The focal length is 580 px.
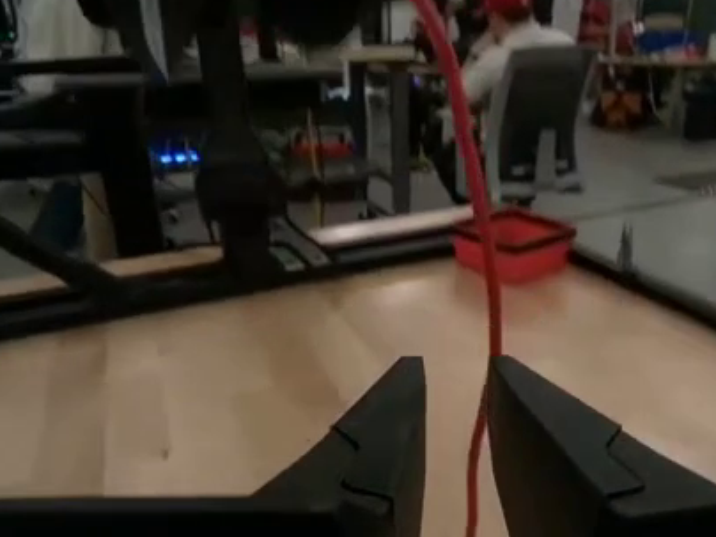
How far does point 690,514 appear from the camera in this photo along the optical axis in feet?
0.14

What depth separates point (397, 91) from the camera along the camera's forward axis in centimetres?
292.2

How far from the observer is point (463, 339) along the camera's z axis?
0.52 metres

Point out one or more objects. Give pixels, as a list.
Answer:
- single red strand [491, 279]

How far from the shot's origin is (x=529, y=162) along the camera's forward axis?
8.482 feet

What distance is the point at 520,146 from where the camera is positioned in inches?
98.86

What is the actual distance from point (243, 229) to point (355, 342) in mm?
194

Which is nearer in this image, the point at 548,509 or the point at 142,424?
the point at 548,509

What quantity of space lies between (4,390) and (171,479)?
201mm

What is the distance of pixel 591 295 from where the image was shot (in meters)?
0.59

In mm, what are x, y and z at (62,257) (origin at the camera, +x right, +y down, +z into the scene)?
(-281, -10, 569)

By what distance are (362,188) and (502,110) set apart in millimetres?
1122

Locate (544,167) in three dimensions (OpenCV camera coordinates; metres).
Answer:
(0.862, -0.464, 2.596)

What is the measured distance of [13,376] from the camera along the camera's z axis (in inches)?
19.73

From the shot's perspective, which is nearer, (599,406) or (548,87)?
(599,406)

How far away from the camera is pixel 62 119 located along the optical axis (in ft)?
3.06

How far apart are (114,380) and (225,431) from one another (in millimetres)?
132

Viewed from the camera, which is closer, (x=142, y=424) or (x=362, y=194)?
(x=142, y=424)
